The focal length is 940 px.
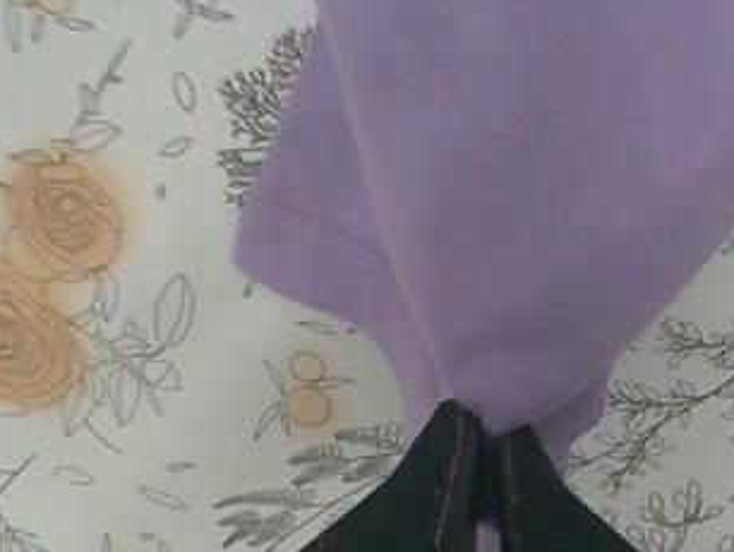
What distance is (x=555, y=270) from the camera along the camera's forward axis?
0.500 feet

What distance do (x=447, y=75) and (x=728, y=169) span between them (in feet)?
0.16

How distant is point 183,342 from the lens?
222 mm

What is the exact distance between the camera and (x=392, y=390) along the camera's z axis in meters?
0.21

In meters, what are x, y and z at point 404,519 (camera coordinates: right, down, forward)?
(0.004, 0.025, 0.095)

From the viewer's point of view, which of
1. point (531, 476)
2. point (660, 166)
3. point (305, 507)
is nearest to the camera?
point (531, 476)

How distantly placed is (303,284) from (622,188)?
78 mm

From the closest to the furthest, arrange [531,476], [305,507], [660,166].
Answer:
1. [531,476]
2. [660,166]
3. [305,507]

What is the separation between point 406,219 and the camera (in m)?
0.16

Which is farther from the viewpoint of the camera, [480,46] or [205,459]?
[205,459]

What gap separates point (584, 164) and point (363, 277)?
0.184 feet

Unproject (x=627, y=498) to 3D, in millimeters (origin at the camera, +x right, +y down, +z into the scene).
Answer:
(59, 50, 205)

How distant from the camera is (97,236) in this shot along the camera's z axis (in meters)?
0.21

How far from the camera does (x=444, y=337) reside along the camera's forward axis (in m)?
0.16

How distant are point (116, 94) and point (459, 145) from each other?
0.08m

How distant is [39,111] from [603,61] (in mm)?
118

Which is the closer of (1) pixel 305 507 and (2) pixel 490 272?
(2) pixel 490 272

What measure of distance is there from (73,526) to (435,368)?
150mm

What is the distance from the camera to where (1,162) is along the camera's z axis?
21.3 cm

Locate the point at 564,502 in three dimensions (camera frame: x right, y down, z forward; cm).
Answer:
(2.1, 2.4, 9.8)

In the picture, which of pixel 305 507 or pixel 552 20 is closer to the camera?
pixel 552 20

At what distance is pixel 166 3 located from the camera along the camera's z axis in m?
0.18

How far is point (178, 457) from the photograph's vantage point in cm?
24.1
